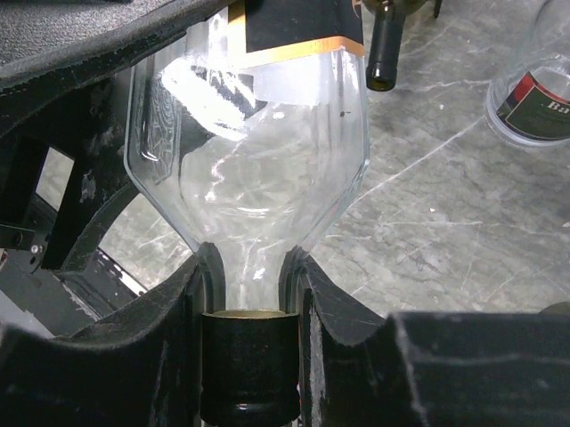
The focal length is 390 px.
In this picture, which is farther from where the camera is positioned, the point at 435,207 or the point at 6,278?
the point at 6,278

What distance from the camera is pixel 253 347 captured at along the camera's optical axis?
10.6cm

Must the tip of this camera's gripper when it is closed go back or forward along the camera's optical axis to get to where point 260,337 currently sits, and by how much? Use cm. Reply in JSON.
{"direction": "back", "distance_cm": 4.2}

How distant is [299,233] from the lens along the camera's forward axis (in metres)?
0.113

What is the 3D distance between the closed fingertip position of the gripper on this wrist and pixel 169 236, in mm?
327

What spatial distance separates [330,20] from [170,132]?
5.4cm

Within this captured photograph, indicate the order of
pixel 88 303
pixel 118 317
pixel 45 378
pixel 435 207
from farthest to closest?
pixel 88 303
pixel 435 207
pixel 118 317
pixel 45 378

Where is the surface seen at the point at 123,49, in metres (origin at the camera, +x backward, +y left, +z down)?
(-0.093, 0.040, -0.040)

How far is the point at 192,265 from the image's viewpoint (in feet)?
0.400

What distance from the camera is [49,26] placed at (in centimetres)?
9.4

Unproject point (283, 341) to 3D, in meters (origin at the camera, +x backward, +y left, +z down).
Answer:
(-0.109, 0.000, 0.036)

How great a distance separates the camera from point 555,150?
0.376 metres

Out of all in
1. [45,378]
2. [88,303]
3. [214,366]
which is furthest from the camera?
[88,303]

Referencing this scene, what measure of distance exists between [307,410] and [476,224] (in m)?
0.330

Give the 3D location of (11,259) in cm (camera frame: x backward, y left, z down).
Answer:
(-49.1, 36.0, 6.0)

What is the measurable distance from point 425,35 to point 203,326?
41.7 cm

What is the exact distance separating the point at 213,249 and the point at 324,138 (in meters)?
0.046

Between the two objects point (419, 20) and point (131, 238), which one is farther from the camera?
point (131, 238)

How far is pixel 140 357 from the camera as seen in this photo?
0.066 metres

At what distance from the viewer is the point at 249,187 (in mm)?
110

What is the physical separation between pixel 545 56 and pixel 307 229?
0.854 ft

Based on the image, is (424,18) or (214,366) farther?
(424,18)

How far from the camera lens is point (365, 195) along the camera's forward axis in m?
0.408

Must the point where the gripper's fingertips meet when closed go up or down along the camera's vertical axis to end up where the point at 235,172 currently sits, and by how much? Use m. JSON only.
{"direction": "up", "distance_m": 0.030}

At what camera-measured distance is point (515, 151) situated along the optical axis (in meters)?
0.383

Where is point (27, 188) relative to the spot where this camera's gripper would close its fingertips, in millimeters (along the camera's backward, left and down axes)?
(-11, 99, -29)

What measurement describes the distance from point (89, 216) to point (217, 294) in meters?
0.080
